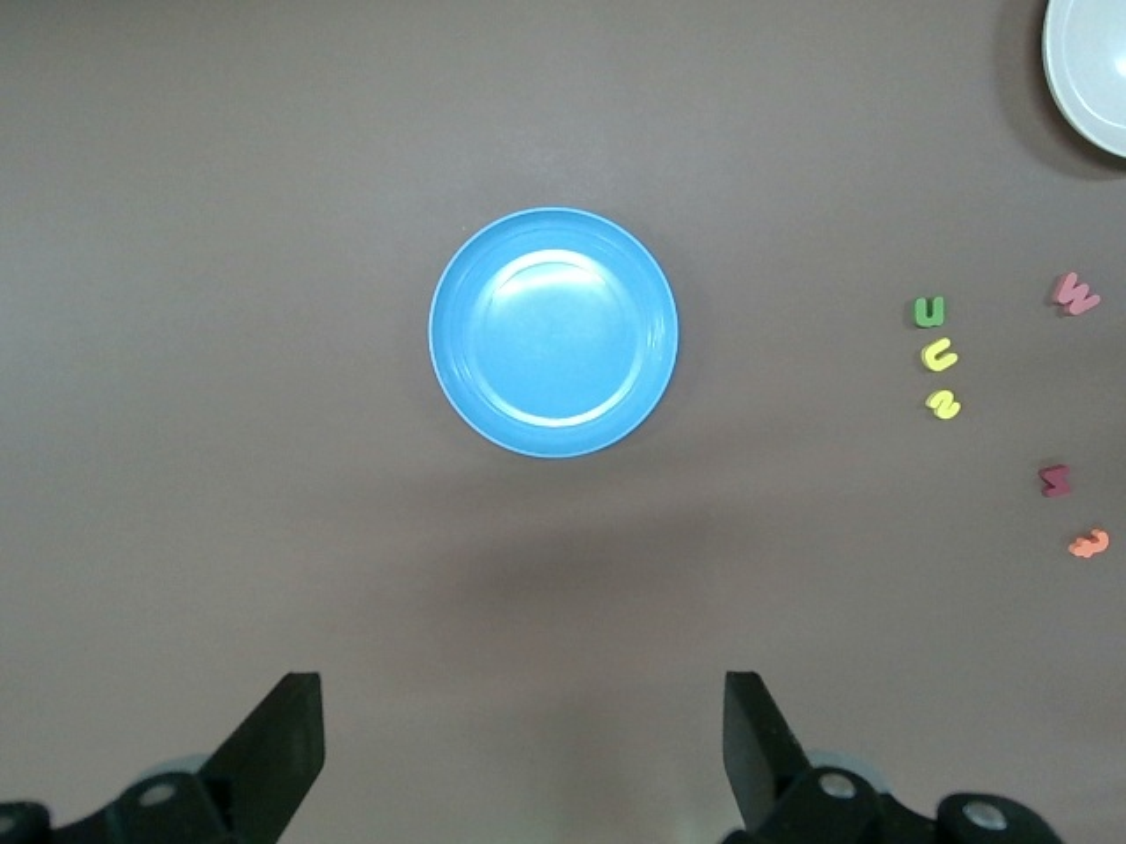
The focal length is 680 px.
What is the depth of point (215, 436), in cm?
57.7
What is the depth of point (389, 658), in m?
0.61
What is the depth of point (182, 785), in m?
0.11
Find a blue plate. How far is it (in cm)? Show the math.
Position in the image: (553, 312)
Endpoints: (553, 208), (553, 456)
Size in pixels = 456 − 208 = 248 px
Actual size ≈ 19.6 cm
Depth = focal length × actual size ÷ size in pixels = 680 × 19.6 ÷ 248 = 53.7 cm
